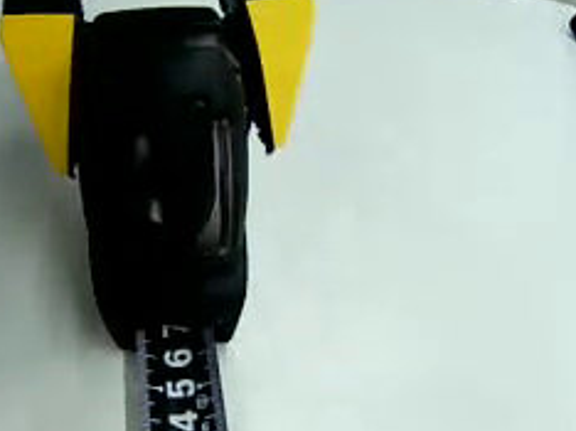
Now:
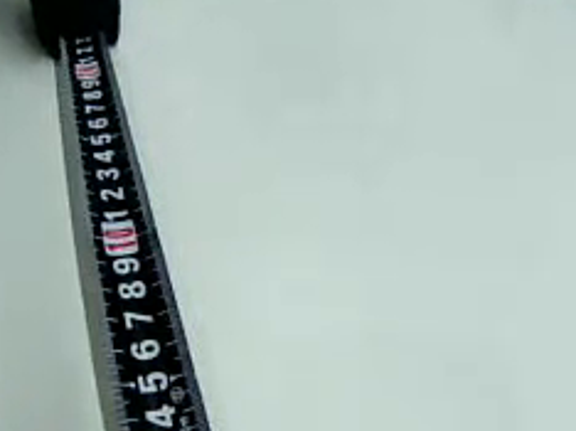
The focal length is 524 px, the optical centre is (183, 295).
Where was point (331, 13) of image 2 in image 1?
[531, 293]
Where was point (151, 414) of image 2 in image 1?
moved
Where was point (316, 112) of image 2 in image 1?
out of view
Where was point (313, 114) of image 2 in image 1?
out of view
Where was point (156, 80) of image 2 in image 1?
out of view
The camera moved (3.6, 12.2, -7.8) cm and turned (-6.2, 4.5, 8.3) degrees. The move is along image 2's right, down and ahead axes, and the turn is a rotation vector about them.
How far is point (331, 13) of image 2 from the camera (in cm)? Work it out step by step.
Same point in image 1: (531, 293)
Lens distortion: too large to triangulate
Depth ≈ 25.8 cm
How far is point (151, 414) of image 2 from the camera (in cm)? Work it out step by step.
Same point in image 1: it moved, so can't triangulate
Depth ≈ 13.7 cm
